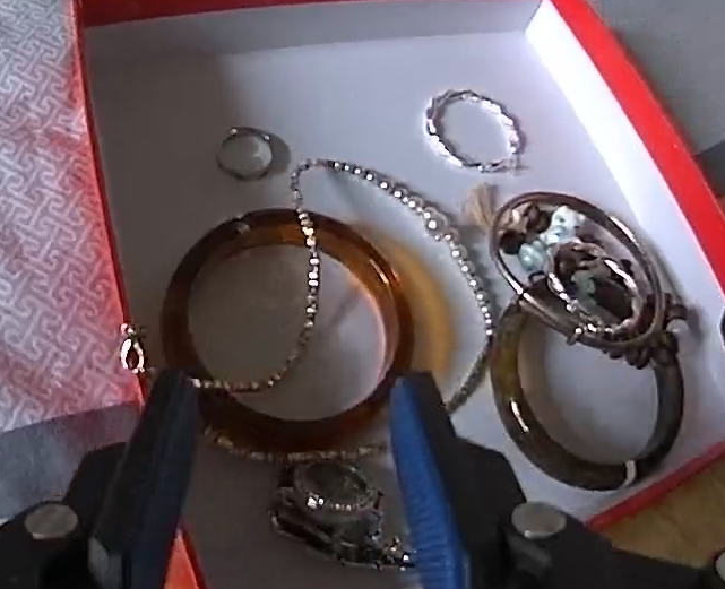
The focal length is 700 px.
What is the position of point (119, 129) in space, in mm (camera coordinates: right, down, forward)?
(-83, -55, 222)

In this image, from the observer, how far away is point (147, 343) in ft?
0.631

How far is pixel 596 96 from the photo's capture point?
10.79 inches

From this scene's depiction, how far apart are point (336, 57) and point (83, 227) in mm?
120

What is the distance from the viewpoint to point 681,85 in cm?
31.7

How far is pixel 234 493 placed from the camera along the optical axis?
180 mm

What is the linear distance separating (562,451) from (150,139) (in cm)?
16.8

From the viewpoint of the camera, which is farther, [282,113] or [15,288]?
[282,113]

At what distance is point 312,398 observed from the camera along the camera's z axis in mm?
199

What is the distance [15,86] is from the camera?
0.722 ft

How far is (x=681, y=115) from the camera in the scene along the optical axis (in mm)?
302

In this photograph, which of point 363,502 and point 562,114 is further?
point 562,114

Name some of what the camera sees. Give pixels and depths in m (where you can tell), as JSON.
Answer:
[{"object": "red box", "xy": [633, 81], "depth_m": 0.252}, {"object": "watch", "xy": [334, 494], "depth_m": 0.184}, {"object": "dark bangle", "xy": [588, 432]}, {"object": "twisted silver bracelet", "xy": [475, 132]}, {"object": "small ring", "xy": [246, 155]}, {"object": "amber bangle", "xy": [396, 291]}]

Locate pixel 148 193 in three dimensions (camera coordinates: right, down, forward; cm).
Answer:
(-6.9, -3.2, 21.5)

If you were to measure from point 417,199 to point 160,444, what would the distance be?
0.532 feet

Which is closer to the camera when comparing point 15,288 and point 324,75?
point 15,288

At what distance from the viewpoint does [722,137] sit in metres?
0.303

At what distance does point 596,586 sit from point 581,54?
253mm
